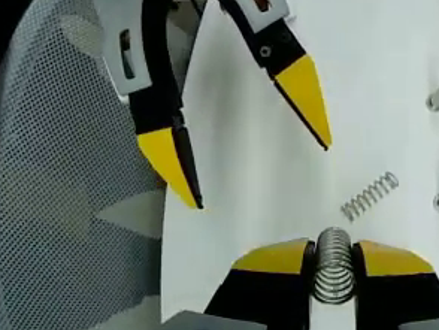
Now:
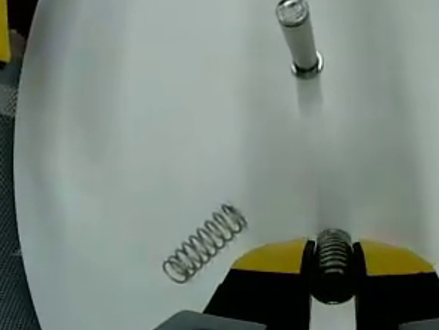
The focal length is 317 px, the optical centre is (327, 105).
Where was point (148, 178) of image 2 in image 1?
[331, 154]
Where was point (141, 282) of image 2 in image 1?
[310, 224]
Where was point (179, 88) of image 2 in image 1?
[358, 104]
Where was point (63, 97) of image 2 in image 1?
[251, 92]
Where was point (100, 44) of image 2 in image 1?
hidden
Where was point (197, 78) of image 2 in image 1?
[370, 100]
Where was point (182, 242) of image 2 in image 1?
[351, 195]
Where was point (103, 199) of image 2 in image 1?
[289, 166]
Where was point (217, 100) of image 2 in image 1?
[382, 115]
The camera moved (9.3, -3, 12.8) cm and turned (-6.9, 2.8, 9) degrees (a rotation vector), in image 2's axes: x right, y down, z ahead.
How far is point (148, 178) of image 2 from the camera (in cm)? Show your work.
Same point in image 1: (331, 154)
Lens distortion: too large to triangulate
Estimated depth ≈ 15.1 cm
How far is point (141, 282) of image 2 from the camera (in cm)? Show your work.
Same point in image 1: (310, 224)
Lens distortion: too large to triangulate
Estimated depth ≈ 13.7 cm
